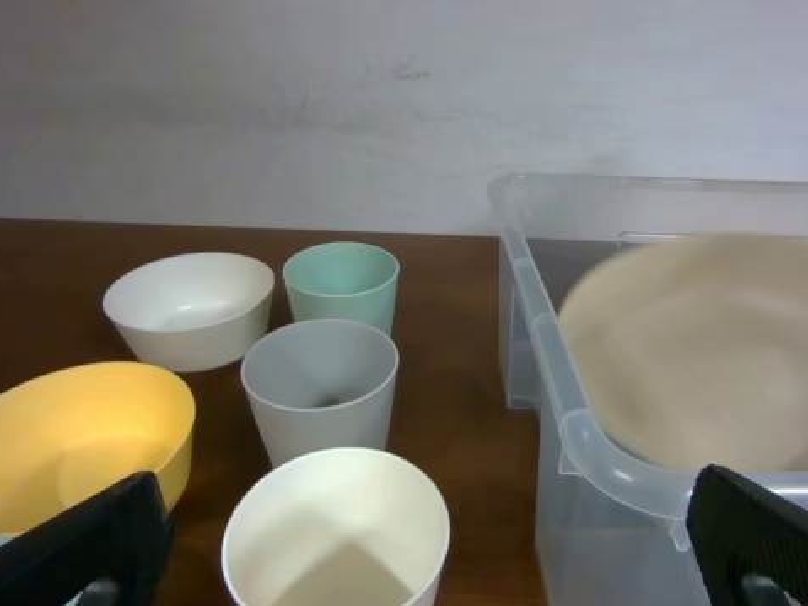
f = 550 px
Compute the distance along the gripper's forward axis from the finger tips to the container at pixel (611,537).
Approx. 63 millimeters.
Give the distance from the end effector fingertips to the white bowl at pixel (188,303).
Approx. 412 millimeters.
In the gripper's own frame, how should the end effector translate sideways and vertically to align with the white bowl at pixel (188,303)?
205 millimeters left and 125 millimeters down.
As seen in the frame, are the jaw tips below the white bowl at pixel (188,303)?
Yes.
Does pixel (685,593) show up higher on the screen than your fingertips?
No.
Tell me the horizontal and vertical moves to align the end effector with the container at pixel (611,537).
61 millimeters right and 82 millimeters down.
